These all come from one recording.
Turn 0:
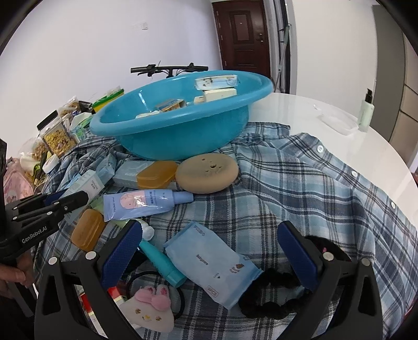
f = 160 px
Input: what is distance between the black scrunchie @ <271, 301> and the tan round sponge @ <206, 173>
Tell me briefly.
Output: Estimated: 6.2 inches.
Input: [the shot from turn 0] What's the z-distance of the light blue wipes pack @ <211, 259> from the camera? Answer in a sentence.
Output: Its depth is about 4.6 inches.
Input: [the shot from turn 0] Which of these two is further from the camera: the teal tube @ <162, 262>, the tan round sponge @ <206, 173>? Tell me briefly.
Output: The tan round sponge, I'd say.
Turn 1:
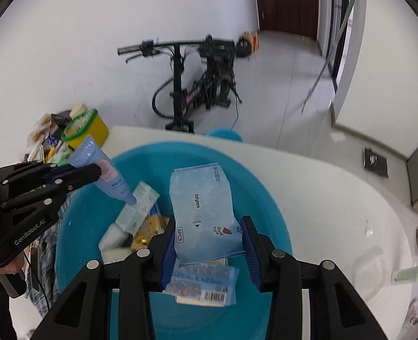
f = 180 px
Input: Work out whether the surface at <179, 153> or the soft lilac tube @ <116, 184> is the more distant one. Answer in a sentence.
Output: The more distant is the surface at <179, 153>.
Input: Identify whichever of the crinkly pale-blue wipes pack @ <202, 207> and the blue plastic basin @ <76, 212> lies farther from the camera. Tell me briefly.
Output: The blue plastic basin.
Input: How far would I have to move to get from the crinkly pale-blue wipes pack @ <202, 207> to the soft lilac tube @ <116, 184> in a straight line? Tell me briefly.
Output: Best guess: 4.7 inches.
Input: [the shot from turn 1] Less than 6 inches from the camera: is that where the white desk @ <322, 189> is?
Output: No
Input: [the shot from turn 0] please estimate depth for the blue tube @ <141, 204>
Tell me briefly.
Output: Estimated at 6.8 inches.
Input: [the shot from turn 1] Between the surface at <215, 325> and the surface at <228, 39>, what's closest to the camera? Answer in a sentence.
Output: The surface at <215, 325> is closer.
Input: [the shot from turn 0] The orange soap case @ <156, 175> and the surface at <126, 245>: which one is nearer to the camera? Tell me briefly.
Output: The surface at <126, 245>, I think.
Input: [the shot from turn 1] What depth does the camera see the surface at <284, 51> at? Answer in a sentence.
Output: That's 81.9 inches.
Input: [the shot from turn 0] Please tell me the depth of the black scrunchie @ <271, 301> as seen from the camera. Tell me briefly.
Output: Looks like 3.8 inches.
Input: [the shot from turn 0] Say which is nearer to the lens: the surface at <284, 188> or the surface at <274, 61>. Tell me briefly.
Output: Closer: the surface at <284, 188>
